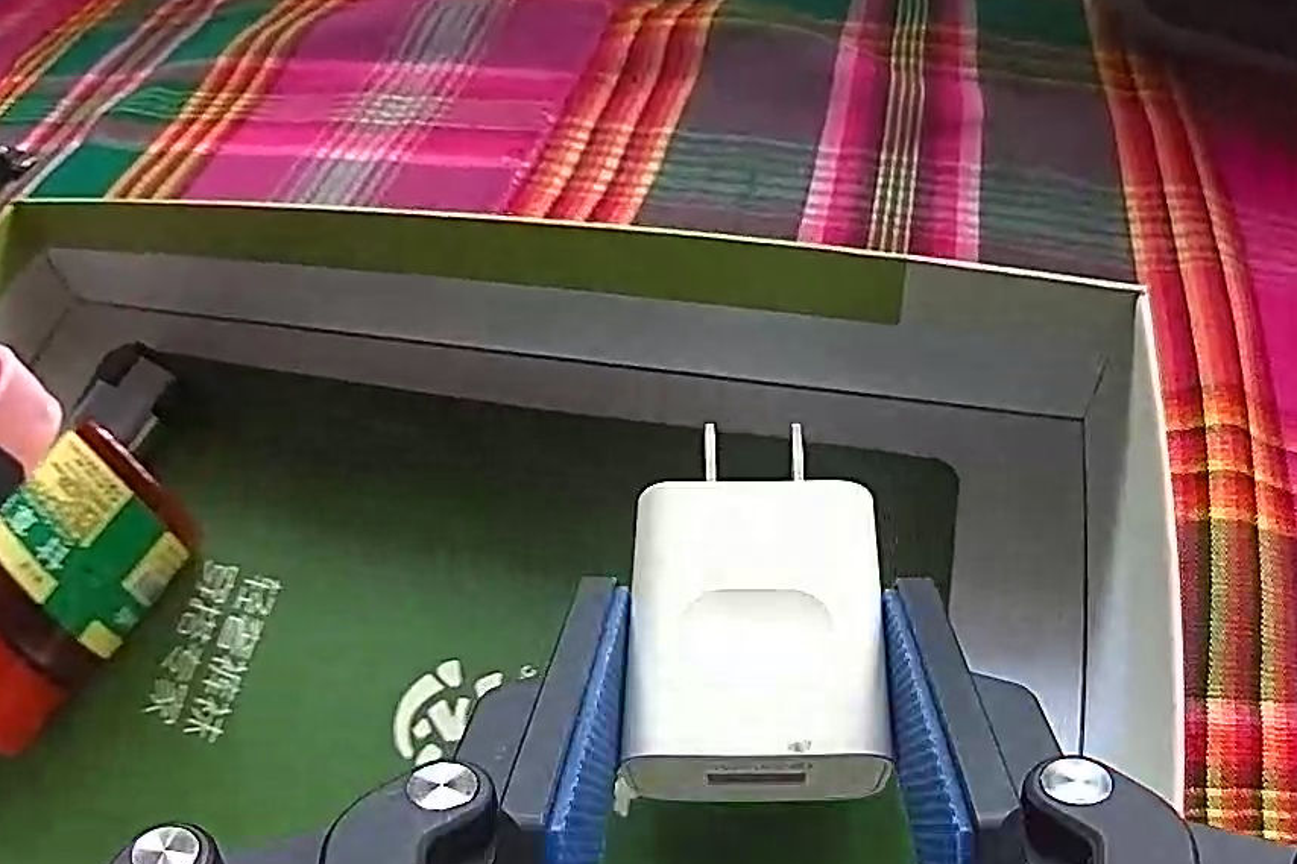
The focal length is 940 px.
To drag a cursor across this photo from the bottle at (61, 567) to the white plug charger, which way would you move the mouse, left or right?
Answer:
right
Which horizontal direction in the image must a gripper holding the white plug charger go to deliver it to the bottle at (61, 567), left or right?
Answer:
left
